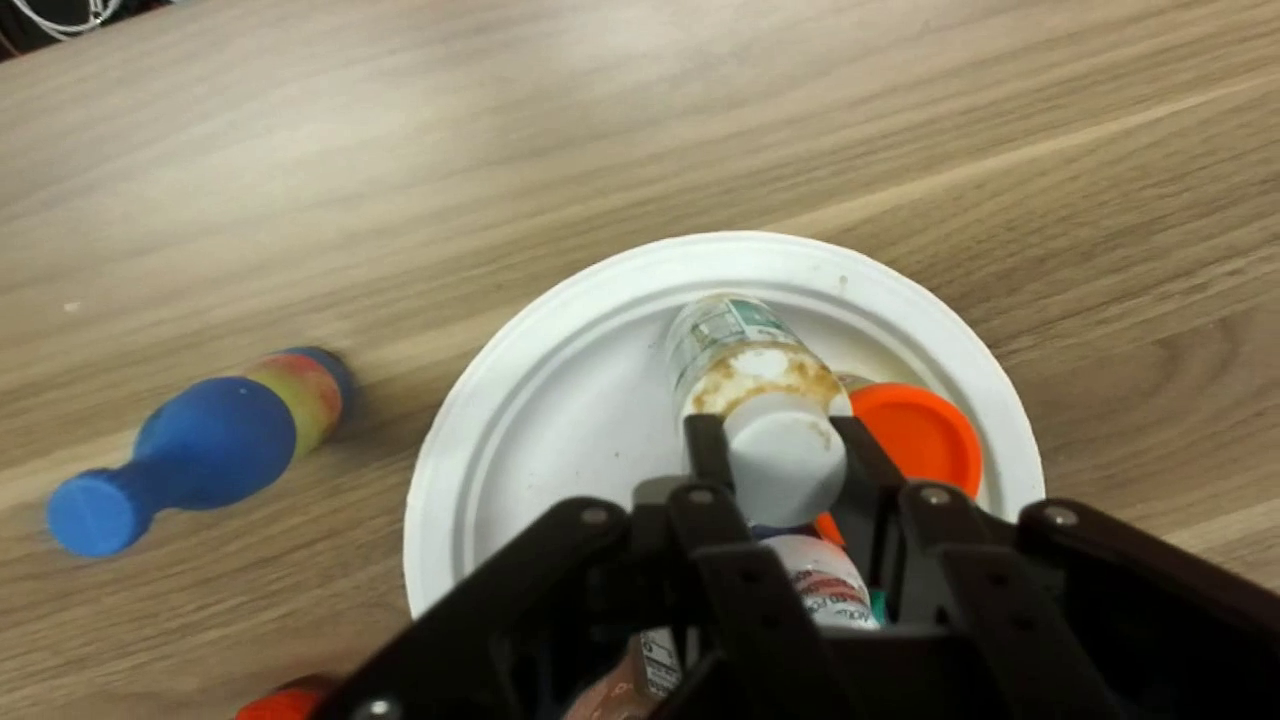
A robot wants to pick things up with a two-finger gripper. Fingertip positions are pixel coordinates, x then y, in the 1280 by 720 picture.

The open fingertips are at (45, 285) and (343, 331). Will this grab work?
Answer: No

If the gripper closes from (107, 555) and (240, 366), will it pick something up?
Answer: Yes

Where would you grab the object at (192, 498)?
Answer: [[56, 384], [307, 518]]

